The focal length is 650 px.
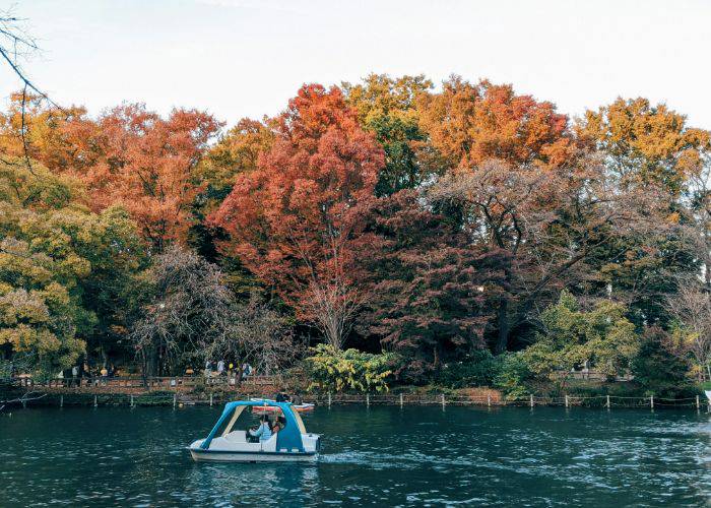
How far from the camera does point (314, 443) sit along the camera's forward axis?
23938 mm

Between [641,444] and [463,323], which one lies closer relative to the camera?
[641,444]

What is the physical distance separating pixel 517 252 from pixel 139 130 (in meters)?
33.9

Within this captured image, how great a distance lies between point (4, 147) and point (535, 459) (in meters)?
43.4

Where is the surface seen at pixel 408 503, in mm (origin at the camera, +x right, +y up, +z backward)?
(1462, -6836, -17812)

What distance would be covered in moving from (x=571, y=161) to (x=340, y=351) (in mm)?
25106

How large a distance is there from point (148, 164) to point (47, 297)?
15445 mm

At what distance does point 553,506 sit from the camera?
57.4 feet

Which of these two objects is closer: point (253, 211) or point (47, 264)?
point (47, 264)

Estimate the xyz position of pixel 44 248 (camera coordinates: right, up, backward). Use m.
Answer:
(-19.39, 0.35, -40.47)

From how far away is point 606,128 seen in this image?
62281mm

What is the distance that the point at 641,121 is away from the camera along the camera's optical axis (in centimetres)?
6031

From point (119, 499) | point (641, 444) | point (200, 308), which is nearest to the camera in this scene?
point (119, 499)

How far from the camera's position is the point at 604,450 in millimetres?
26000

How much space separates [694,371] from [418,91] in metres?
37.2

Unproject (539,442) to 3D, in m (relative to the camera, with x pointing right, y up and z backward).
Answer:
(7.93, -8.10, -27.94)

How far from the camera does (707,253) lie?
52938mm

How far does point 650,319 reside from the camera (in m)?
57.6

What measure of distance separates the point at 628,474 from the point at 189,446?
53.6 feet

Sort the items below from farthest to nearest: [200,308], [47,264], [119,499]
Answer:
[200,308], [47,264], [119,499]

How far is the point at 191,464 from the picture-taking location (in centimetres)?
2375

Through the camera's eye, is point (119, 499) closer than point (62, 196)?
Yes

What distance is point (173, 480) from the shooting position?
69.3ft
